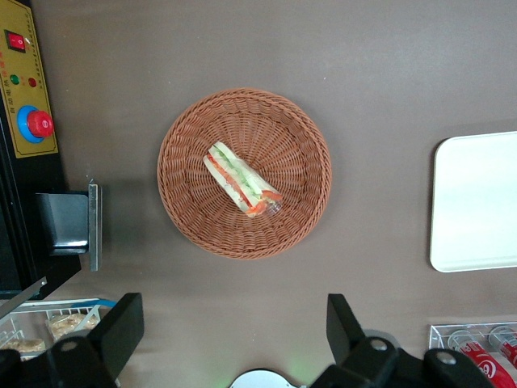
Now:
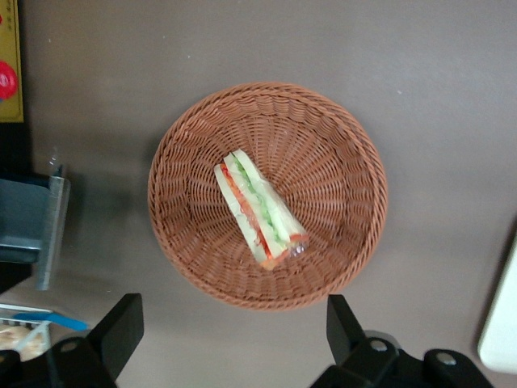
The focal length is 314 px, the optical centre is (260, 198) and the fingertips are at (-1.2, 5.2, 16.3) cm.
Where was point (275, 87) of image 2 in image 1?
[233, 92]
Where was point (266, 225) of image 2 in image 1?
[245, 186]
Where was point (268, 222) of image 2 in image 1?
[246, 184]
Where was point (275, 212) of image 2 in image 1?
[250, 177]
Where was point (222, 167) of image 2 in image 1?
[208, 156]
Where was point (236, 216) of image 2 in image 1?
[223, 186]
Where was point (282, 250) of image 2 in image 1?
[258, 201]
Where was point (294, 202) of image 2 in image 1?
[266, 172]
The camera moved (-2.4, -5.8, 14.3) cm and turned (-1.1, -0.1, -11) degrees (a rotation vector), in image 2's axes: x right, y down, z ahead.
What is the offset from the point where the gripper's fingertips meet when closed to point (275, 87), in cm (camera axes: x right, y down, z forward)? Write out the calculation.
Same point in image 1: (233, 92)
Lens distortion: small
Without the rotation = (233, 92) rotated by (1.1, 0.1, 11) degrees = (255, 82)
Disparity in x = 255 − 275 = -20 px
Pixels from centre = 255 − 260 = -5 px
Depth = (focal length × move right − pixels from centre × move ahead) ÷ disparity = (314 × (-2.4) − (-5) × 14.3) ÷ (-20) = (-753.6 − (-71.5)) ÷ (-20) = -682.1 ÷ (-20) = 34.1 cm
Right of the camera = (x − centre x) × depth ÷ focal length = (275 − 260) × 34.1 ÷ 314 = 1.6 cm
Down from the camera = (y − centre y) × depth ÷ focal length = (87 − 198) × 34.1 ÷ 314 = -12.1 cm
Offset = (right, down, depth) − fingertips = (1.6, -12.1, 34.1) − (-1.2, 5.2, 16.3) = (2.8, -17.3, 17.8) cm
Would closing now pinch that exact spot? no
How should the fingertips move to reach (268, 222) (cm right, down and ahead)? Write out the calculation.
Same point in image 1: (246, 184)
Lens distortion: small
Without the rotation = (246, 184) rotated by (1.1, 0.1, 11) degrees = (250, 176)
Disparity in y = 176 − 222 = -46 px
Pixels from centre = 176 − 198 = -22 px
Depth = (focal length × move down − pixels from centre × move ahead) ÷ disparity = (314 × (-5.8) − (-22) × 14.3) ÷ (-46) = (-1821.2 − (-314.6)) ÷ (-46) = -1506.6 ÷ (-46) = 32.8 cm
Right of the camera = (x − centre x) × depth ÷ focal length = (268 − 260) × 32.8 ÷ 314 = 0.8 cm
Down from the camera = (y − centre y) × depth ÷ focal length = (222 − 198) × 32.8 ÷ 314 = 2.5 cm
Offset = (right, down, depth) − fingertips = (0.8, 2.5, 32.8) − (-1.2, 5.2, 16.3) = (2.0, -2.7, 16.5) cm
Would closing now pinch that exact spot? no
